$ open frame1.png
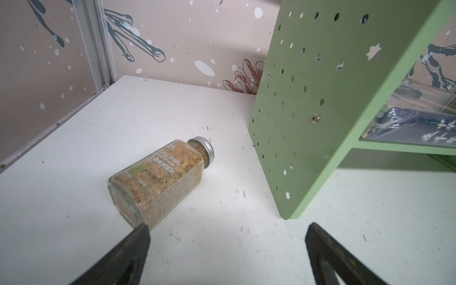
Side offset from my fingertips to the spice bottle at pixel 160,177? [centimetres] 6.3 left
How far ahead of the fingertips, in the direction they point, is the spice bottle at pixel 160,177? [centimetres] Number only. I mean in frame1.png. 6.2
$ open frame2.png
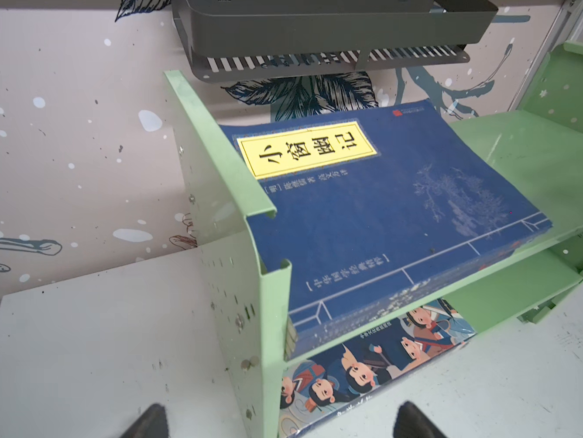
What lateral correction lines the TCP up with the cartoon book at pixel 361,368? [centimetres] 8.1 right
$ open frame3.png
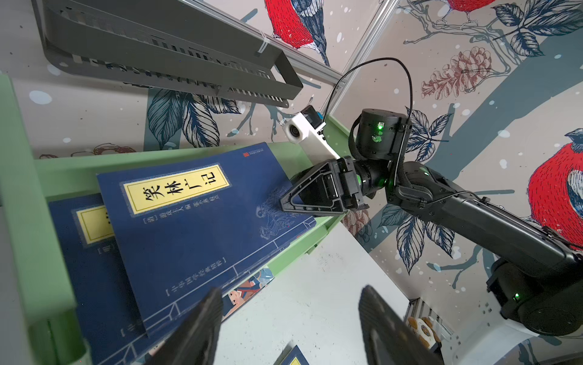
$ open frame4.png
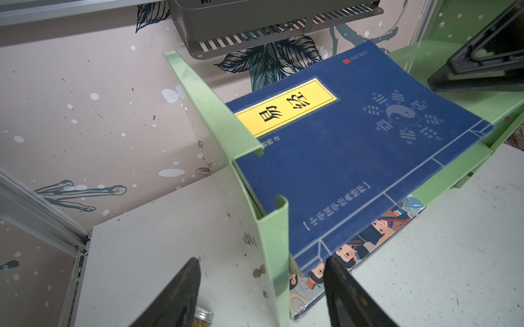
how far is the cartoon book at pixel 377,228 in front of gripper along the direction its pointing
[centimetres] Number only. 11.9
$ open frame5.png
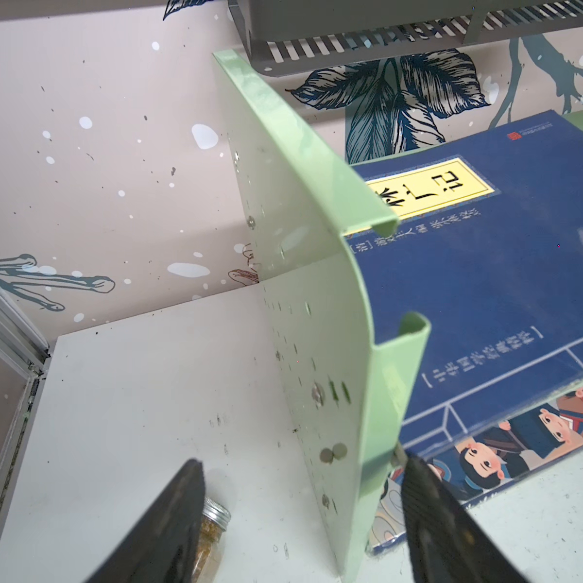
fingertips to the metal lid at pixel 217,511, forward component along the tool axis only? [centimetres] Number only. 12.7
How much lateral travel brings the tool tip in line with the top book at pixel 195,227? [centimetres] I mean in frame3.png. 9.1 left
